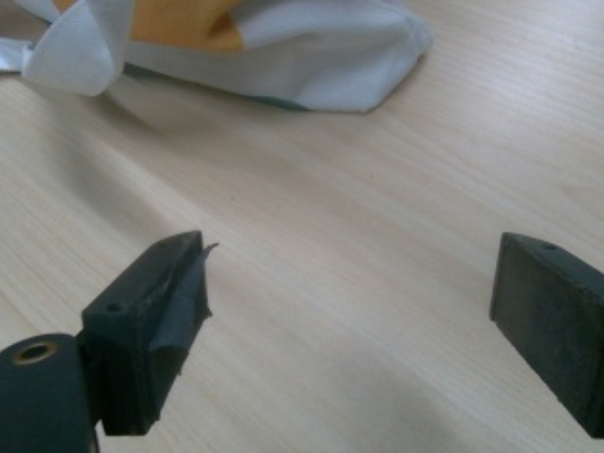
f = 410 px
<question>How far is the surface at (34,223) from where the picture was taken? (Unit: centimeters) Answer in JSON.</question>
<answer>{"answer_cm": 18.0}</answer>
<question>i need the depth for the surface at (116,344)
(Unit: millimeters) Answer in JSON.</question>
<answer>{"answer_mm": 65}</answer>
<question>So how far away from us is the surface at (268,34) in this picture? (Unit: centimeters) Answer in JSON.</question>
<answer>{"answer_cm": 17.2}</answer>
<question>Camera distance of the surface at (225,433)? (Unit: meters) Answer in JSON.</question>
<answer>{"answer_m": 0.127}</answer>
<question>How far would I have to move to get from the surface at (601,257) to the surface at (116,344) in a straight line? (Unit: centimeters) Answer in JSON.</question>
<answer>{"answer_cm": 16.8}</answer>
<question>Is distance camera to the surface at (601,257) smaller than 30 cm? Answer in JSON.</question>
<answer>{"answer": true}</answer>
